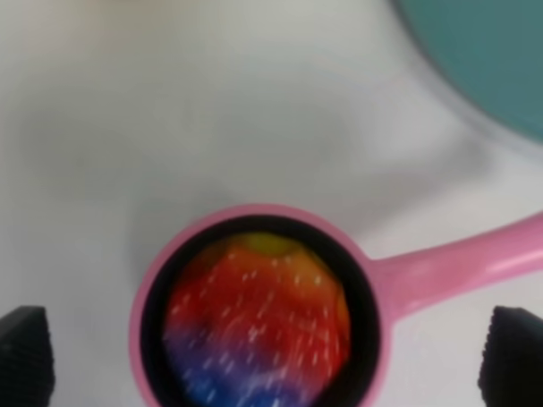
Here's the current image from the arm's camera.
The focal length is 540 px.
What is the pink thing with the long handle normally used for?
Cooking or heating food

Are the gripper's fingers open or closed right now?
The gripper is open, with its two dark fingertips far apart.

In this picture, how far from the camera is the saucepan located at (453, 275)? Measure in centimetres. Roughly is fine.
approximately 17 centimeters

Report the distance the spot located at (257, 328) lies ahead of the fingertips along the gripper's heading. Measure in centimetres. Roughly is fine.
approximately 4 centimeters

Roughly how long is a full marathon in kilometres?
About 42 kilometres

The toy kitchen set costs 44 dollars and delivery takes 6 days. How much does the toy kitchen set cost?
The toy kitchen set costs 44 dollars.

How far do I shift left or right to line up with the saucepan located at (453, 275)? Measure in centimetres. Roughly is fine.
right by 6 centimeters

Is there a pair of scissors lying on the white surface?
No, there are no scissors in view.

